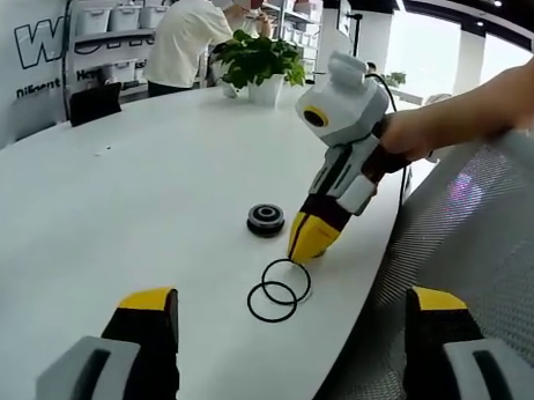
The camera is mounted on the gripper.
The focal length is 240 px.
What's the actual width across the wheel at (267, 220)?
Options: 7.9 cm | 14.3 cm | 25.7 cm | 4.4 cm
4.4 cm
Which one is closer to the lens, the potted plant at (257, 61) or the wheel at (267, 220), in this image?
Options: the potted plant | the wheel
the wheel
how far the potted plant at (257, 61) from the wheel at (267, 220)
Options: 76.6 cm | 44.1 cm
76.6 cm
